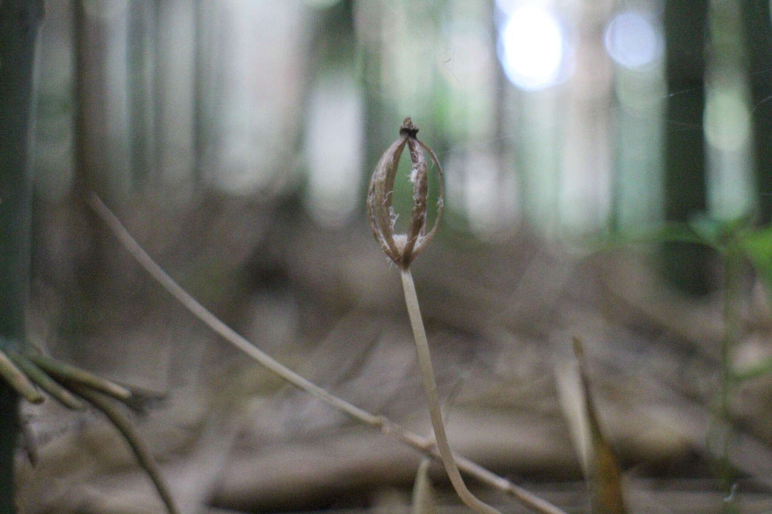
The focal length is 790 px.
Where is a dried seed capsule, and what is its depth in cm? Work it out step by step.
Position in the image: (420, 198)
Edge pixels: (398, 266), (409, 118)
Span in the image = sqrt((409 - 398)^2 + (266 - 118)^2) = 148 px
Actual span: about 2.5 cm
Distance = focal length * actual span / span in the image = 790 * 2.5 / 148 = 13.3 cm
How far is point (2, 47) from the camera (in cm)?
14.9
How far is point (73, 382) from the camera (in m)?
0.155
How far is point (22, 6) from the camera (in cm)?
14.9
